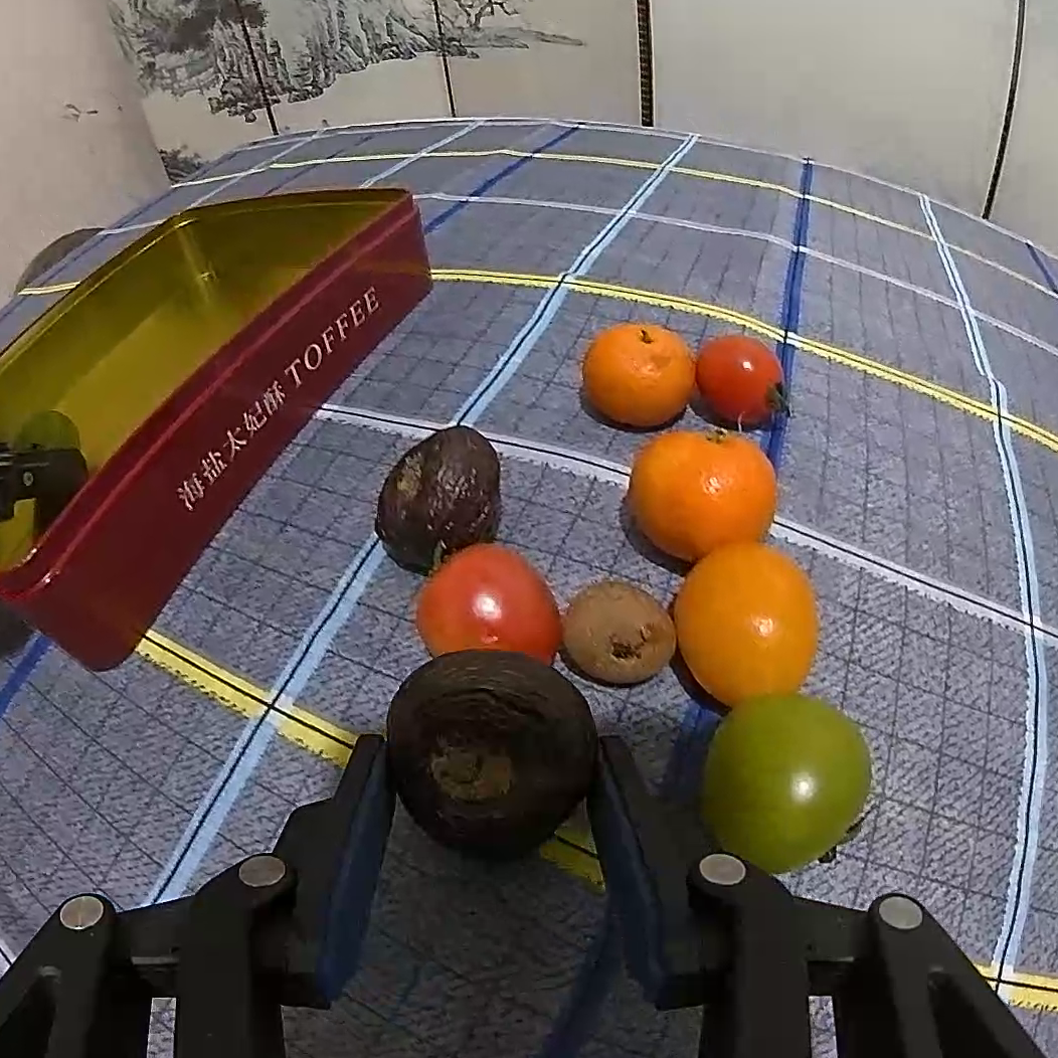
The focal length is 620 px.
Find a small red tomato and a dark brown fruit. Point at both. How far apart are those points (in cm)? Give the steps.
Small red tomato: pixel (484, 597), depth ≈ 13.9 cm
Dark brown fruit: pixel (490, 738), depth ≈ 10.2 cm
Gap across the image ≈ 2.3 cm
Depth gap = 13.9 - 10.2 = 3.7 cm
Straight-line distance = sqrt(gap across the image^2 + depth gap^2) = sqrt(2.3^2 + 3.7^2) = 4.4 cm
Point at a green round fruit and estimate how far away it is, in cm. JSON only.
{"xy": [785, 765], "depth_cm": 10.3}
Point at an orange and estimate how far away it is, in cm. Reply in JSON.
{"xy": [746, 606], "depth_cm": 12.7}
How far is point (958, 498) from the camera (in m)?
0.171
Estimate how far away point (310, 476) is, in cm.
20.8
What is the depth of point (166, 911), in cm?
7.0
